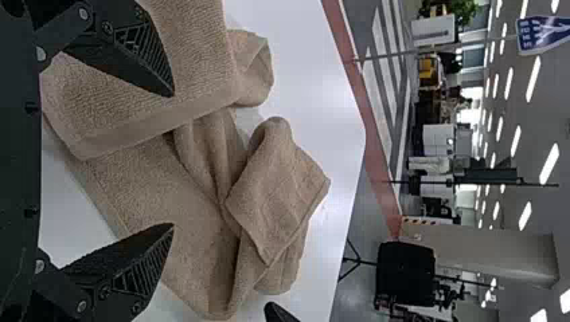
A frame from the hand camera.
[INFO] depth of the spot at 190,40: 7.9 in
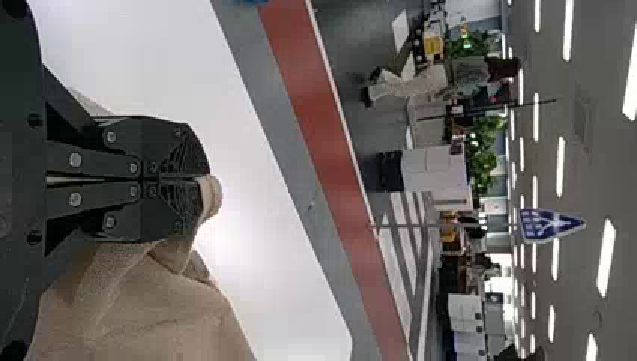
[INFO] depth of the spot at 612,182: 160.0 in
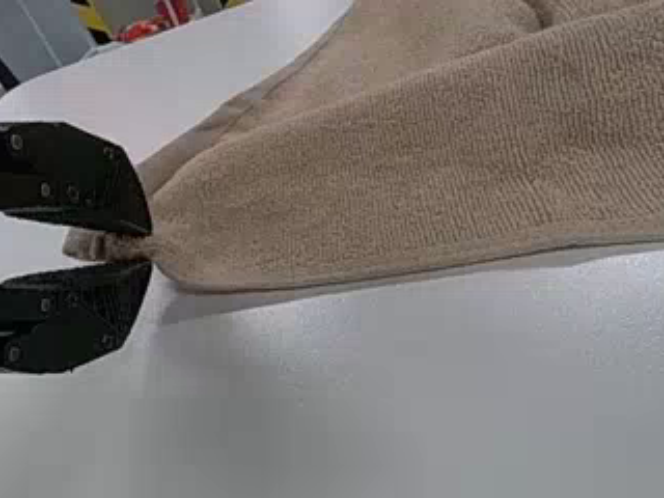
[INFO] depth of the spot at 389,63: 10.8 in
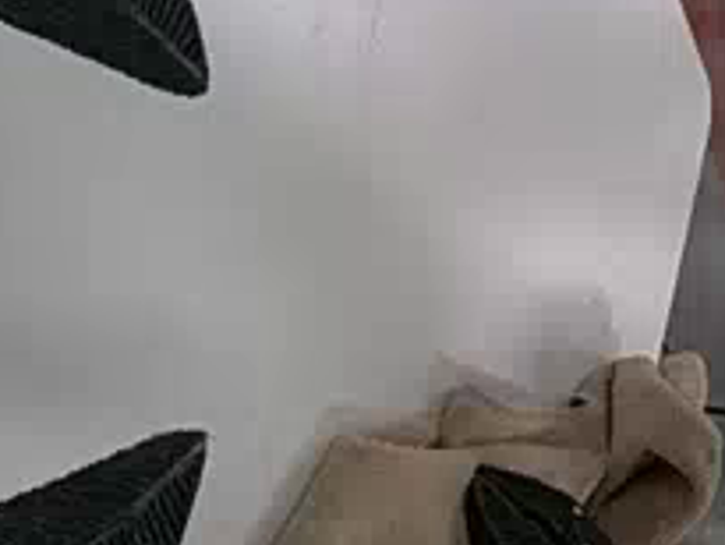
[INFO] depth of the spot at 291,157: 12.9 in
